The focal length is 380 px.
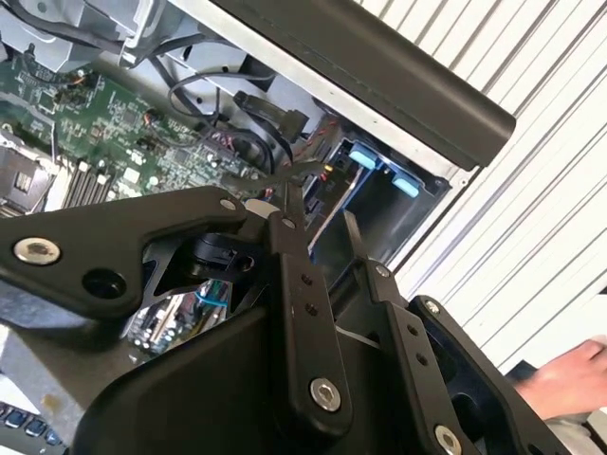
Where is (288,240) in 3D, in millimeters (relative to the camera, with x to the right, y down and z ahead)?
(-4, 4, 112)

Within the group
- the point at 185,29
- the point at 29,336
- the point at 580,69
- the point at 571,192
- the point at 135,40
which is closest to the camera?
the point at 29,336

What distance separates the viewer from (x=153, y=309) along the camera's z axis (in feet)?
1.430

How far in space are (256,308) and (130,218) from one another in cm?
3.5

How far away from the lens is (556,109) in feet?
1.120

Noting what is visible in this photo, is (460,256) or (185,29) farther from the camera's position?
(460,256)

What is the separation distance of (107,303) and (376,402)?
0.183ft

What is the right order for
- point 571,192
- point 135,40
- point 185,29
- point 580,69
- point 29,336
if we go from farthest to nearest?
point 571,192
point 580,69
point 185,29
point 135,40
point 29,336

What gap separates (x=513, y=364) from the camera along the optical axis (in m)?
0.462

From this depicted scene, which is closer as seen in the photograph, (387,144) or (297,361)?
(297,361)

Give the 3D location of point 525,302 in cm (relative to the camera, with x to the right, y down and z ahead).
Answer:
(25.5, 8.8, 42.4)

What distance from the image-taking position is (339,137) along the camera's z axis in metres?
0.228

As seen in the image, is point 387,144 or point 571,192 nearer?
point 387,144

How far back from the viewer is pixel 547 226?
0.386 meters

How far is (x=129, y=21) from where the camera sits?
25.3cm

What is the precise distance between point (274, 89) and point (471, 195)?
0.234 metres

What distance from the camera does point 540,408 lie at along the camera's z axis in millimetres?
585

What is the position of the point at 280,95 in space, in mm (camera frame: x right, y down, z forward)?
(-16, -92, 265)

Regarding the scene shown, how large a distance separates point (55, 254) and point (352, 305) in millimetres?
82

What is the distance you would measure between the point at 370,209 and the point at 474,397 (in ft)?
0.822

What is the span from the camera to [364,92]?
0.195 meters

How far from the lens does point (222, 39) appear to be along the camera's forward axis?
24.6 centimetres
